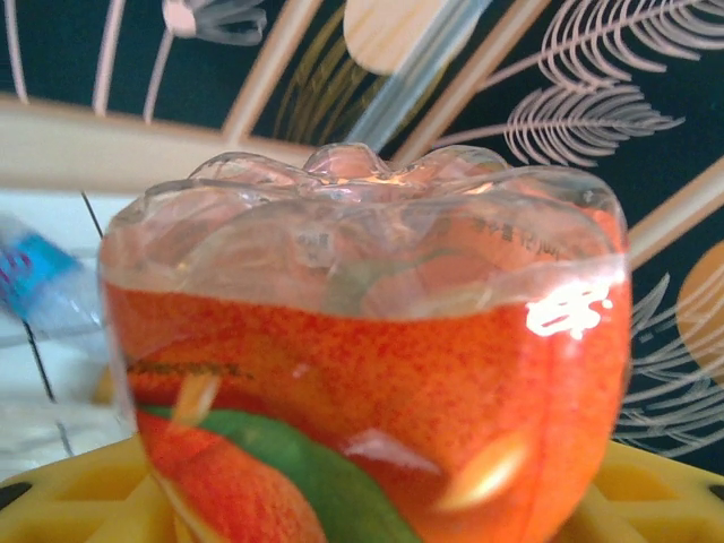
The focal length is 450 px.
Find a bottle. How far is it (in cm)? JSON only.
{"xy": [49, 289], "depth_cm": 39.0}
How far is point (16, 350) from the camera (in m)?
0.401
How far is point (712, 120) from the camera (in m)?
0.520
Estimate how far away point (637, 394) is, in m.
0.599
